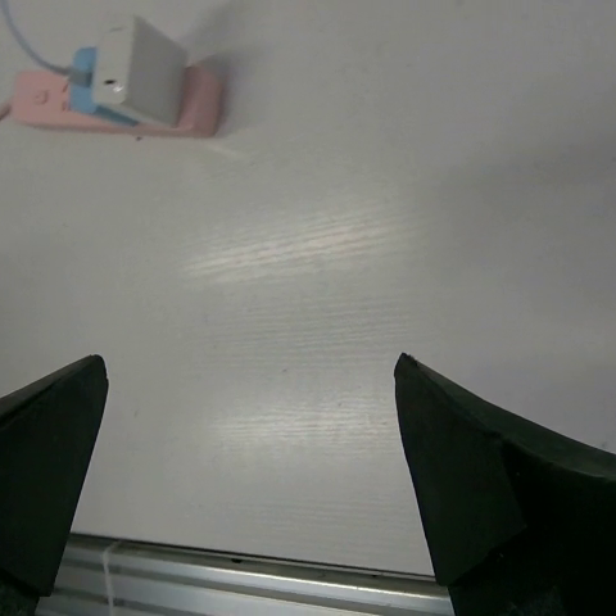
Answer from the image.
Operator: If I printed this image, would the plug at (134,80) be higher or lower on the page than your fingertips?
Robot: higher
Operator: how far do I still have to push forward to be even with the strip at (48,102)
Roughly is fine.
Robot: 31 cm
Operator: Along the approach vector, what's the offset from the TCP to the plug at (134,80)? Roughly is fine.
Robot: 22 cm
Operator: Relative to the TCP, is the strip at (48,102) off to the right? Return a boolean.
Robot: false
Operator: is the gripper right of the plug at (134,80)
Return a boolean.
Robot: true
